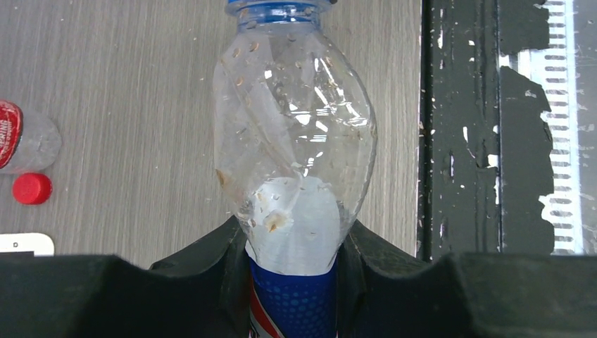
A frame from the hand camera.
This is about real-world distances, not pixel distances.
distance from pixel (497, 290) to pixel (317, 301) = 67 millimeters
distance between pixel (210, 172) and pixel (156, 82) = 110 millimeters
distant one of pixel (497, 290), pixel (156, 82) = Pixel (156, 82)
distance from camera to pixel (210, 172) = 294 millimeters
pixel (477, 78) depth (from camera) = 283 millimeters
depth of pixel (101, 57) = 317 millimeters
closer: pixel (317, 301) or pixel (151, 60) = Pixel (317, 301)
